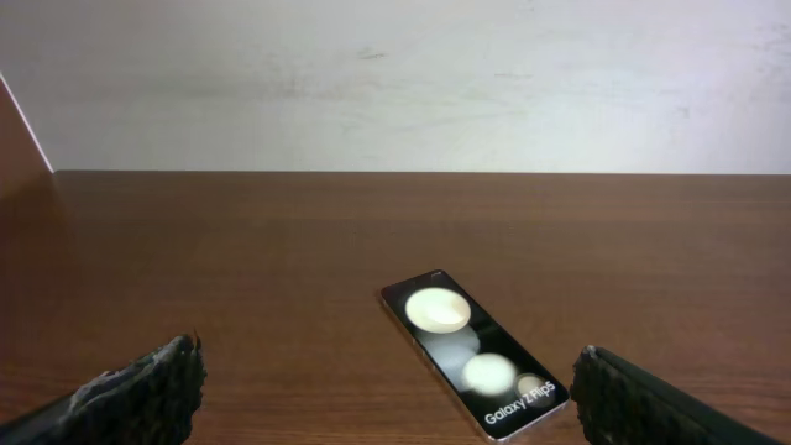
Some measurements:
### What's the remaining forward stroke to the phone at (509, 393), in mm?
130 mm

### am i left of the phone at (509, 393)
yep

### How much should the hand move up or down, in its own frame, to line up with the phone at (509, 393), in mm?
down 160 mm

